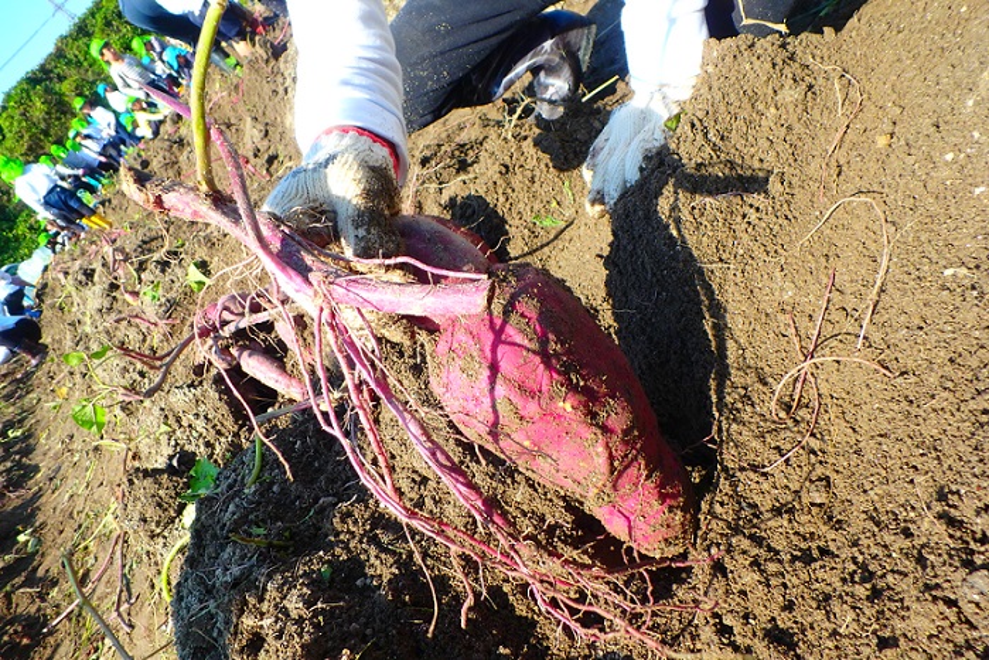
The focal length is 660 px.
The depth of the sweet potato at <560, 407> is 44cm.
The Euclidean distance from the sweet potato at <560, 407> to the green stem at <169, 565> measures 50cm.
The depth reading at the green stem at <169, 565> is 69cm.
